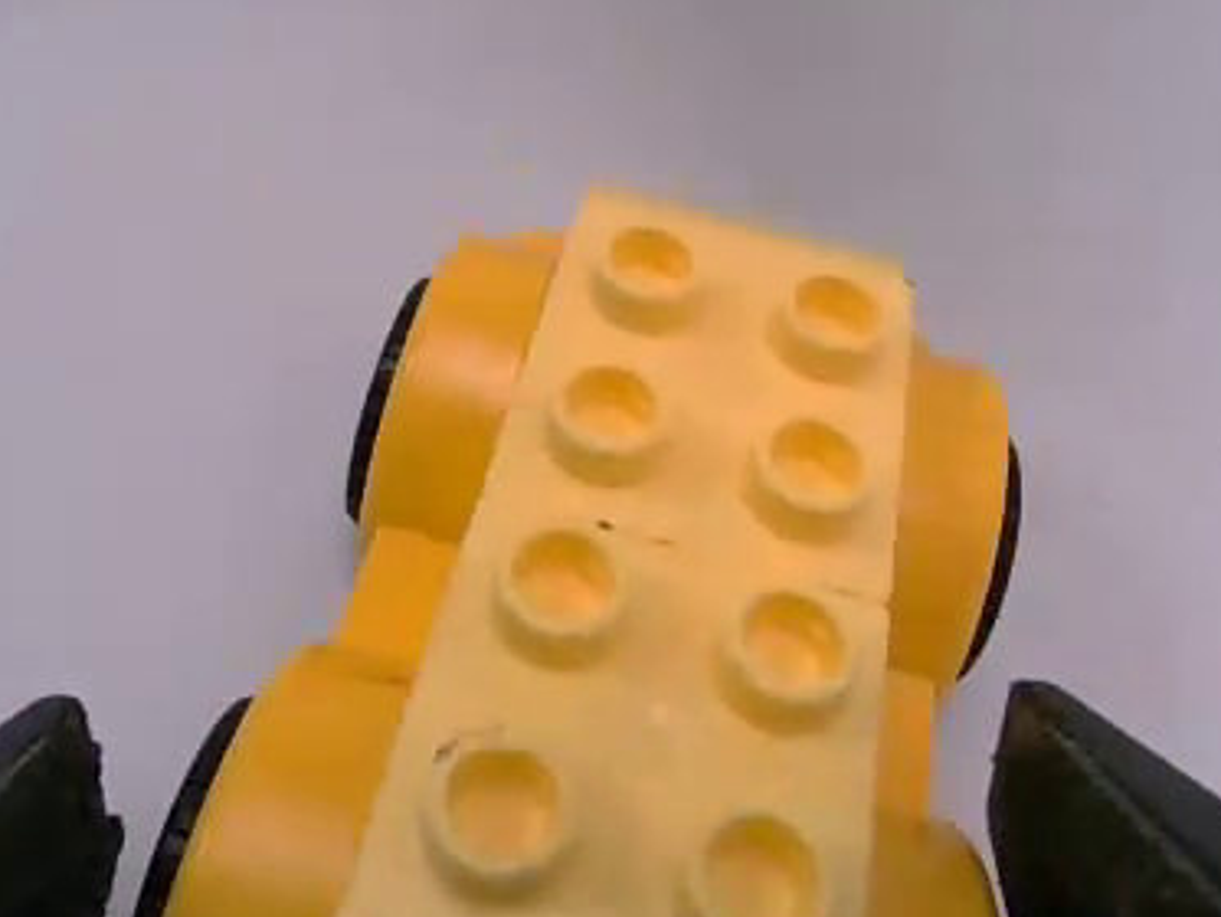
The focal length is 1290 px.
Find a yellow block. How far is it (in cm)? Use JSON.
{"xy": [613, 869], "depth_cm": 7.9}
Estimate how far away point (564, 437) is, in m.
0.098
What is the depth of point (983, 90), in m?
0.205
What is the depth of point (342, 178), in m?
0.175
